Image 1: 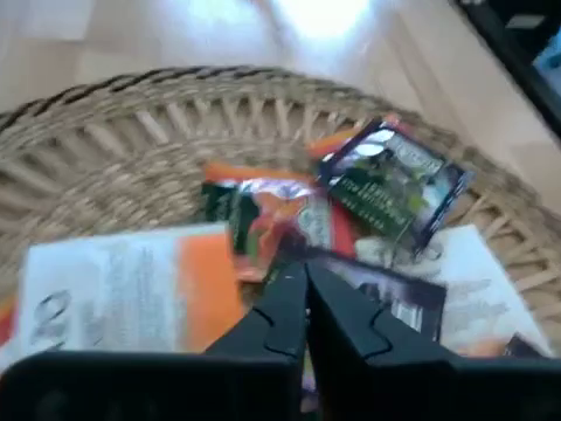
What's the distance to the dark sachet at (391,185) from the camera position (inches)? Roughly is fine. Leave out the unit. 8
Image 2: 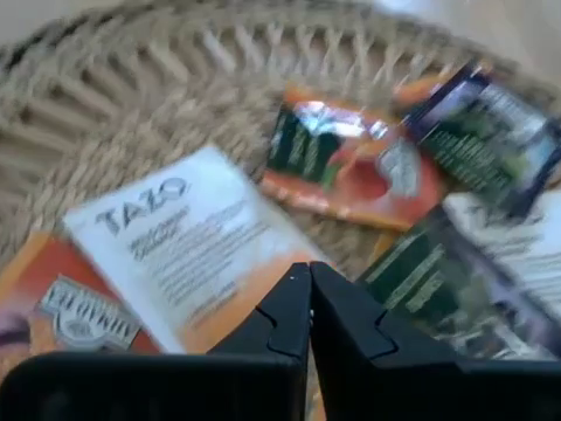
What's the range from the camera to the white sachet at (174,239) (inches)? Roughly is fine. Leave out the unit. 5
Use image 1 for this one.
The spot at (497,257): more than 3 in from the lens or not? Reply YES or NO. YES.
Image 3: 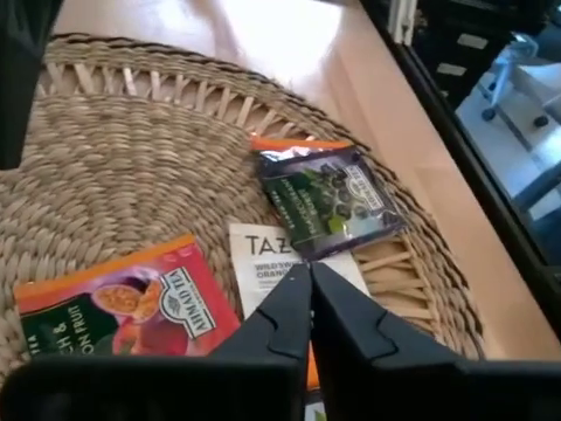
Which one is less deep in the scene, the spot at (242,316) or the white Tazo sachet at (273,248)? spot at (242,316)
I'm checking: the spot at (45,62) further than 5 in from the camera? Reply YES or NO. YES.
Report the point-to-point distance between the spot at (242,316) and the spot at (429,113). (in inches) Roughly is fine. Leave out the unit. 11
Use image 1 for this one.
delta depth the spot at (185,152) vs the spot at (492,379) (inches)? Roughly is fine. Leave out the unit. 7
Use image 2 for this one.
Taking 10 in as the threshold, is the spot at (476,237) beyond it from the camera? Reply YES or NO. NO.
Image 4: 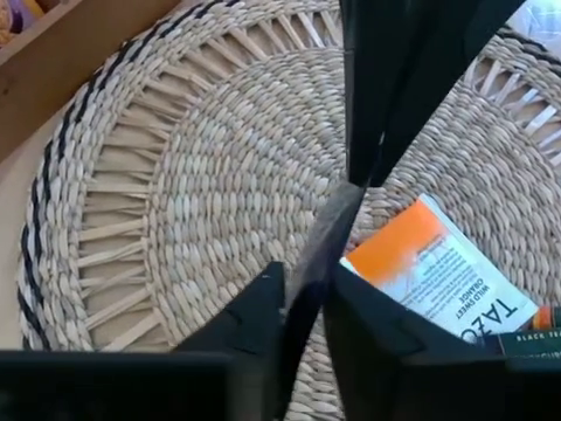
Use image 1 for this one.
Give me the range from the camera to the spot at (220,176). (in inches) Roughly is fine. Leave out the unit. 8
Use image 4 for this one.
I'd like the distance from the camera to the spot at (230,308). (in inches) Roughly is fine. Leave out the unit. 3
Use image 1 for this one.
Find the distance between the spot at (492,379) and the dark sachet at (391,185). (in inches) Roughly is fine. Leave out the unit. 7
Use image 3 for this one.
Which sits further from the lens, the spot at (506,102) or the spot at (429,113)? spot at (506,102)
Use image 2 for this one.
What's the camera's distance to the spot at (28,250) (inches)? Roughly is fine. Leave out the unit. 5
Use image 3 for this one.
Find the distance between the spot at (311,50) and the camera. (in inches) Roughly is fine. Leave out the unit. 14
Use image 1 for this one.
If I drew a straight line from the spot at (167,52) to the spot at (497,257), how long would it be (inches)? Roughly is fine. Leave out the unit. 10
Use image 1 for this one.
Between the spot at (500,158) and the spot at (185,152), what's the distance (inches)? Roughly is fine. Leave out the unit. 8
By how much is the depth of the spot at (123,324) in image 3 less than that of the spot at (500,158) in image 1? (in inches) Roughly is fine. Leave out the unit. 4
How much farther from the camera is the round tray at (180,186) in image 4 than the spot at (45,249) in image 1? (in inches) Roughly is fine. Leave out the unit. 2
